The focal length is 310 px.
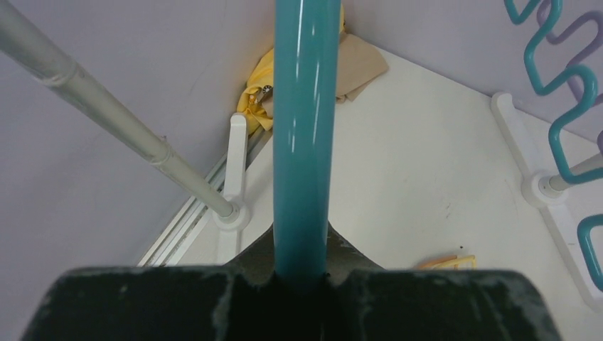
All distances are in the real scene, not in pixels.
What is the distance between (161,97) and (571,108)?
0.64 m

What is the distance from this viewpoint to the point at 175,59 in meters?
0.39

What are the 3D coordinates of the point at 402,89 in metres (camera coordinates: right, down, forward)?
(0.185, -0.159, 0.591)

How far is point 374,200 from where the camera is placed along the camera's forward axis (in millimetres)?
516

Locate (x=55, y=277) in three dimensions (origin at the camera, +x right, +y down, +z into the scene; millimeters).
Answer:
(-332, 140, 402)

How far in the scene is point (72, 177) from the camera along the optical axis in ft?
1.14

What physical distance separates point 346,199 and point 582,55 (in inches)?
15.79

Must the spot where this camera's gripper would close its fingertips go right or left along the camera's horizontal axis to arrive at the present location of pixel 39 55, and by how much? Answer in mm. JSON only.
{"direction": "left", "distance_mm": 134}

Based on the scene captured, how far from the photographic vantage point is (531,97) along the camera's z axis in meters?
0.53

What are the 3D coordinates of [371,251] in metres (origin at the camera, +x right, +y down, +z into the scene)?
(0.103, 0.126, 0.486)

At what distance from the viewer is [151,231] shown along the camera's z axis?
0.53 meters

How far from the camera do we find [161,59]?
37.2cm

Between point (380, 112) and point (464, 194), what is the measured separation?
20.5 cm

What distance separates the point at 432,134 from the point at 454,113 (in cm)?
6.4

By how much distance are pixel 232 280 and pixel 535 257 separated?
1.902 feet

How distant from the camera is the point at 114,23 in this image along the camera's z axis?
30.2 cm

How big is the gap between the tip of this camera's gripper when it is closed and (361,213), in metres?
0.38

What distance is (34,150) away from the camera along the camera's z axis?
29.7cm

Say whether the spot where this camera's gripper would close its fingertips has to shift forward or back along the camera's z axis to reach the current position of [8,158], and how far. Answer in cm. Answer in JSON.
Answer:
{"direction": "forward", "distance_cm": 13.2}

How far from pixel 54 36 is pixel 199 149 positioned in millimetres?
282

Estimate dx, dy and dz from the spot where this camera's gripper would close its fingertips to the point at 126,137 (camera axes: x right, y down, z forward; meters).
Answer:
(-0.134, -0.044, 0.082)

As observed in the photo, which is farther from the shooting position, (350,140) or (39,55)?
(350,140)

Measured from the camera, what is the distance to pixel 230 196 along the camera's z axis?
0.51 metres

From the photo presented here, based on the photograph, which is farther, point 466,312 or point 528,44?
point 528,44

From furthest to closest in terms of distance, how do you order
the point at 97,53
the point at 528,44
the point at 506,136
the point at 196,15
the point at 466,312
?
the point at 506,136 > the point at 528,44 > the point at 196,15 > the point at 97,53 > the point at 466,312

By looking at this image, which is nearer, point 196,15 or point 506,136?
point 196,15

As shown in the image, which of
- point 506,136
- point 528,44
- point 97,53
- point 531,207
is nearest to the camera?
point 97,53
